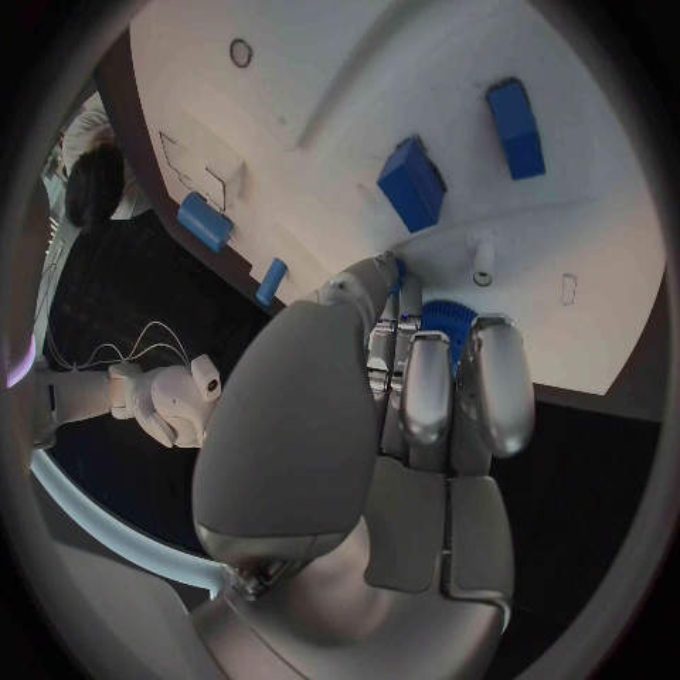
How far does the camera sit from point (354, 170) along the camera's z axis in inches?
2.86

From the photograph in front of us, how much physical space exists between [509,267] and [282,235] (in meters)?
0.159

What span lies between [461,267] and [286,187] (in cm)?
11.3

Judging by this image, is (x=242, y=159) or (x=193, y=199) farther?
(x=193, y=199)

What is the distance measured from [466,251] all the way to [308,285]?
0.493 ft

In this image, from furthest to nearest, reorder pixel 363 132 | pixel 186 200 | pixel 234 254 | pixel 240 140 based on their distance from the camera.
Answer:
pixel 234 254
pixel 186 200
pixel 240 140
pixel 363 132

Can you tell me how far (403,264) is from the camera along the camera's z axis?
0.116 meters

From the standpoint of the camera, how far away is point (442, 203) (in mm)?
63

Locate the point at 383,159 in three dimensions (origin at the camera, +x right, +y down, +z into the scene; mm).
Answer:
(16, -57, 62)

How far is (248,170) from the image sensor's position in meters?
0.105

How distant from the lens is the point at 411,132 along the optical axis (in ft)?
0.158

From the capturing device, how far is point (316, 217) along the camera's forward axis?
0.395 ft

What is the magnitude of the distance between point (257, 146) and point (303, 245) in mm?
78

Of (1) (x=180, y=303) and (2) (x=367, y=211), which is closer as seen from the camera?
(2) (x=367, y=211)

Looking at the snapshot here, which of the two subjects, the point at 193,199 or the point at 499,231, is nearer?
the point at 499,231

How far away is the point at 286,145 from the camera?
0.233 feet

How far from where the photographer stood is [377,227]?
0.313 ft

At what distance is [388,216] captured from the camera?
0.085 meters

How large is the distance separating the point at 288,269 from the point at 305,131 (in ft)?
0.419

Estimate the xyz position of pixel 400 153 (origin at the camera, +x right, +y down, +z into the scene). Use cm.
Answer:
(1.9, -5.0, 5.1)

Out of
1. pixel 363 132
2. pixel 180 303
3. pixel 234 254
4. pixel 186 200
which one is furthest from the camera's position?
pixel 180 303

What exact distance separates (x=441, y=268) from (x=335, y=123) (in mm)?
84

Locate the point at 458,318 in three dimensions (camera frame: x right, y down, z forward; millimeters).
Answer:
(79, -13, 119)
